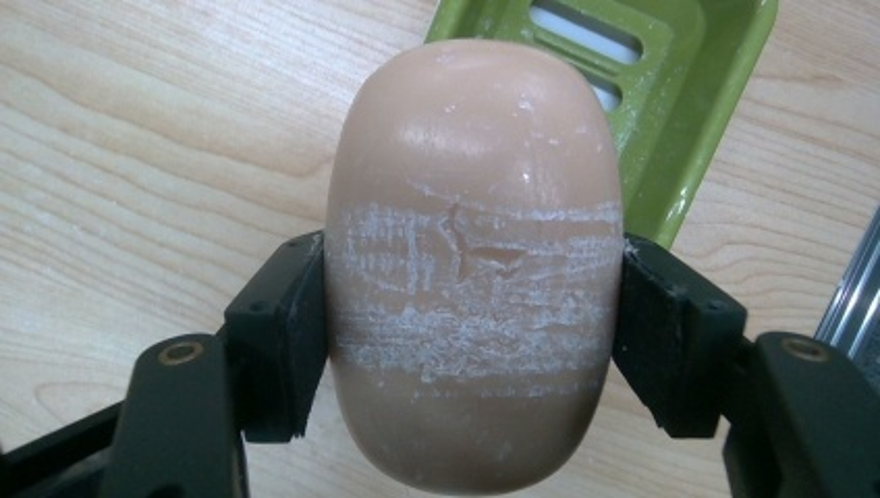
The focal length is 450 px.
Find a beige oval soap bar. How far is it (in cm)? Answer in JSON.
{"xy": [474, 245], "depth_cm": 6.5}
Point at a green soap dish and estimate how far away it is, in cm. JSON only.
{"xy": [665, 54], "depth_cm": 15.3}
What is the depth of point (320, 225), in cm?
16.9
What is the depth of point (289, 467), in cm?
18.0
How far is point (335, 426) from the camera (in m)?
0.18
